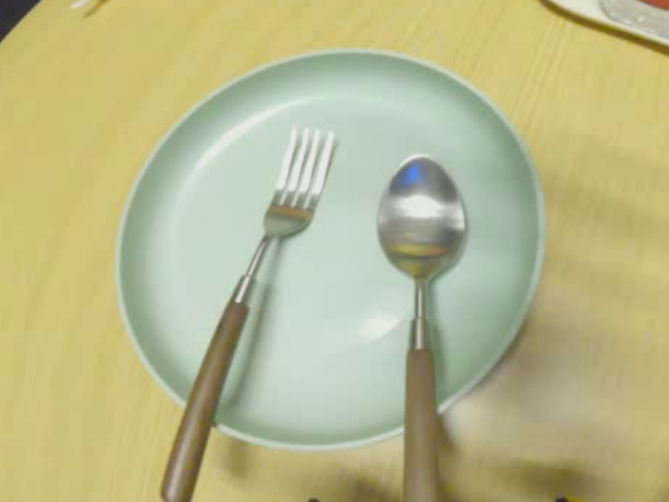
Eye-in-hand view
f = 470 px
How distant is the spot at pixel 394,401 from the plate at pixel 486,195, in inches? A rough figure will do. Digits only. 4
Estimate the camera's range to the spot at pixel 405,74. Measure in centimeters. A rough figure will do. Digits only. 22
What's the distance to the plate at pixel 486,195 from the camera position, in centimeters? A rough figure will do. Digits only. 20
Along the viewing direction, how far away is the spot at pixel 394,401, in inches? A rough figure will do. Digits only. 7
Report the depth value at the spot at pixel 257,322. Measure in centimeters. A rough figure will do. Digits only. 21
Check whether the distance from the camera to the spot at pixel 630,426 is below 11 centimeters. no
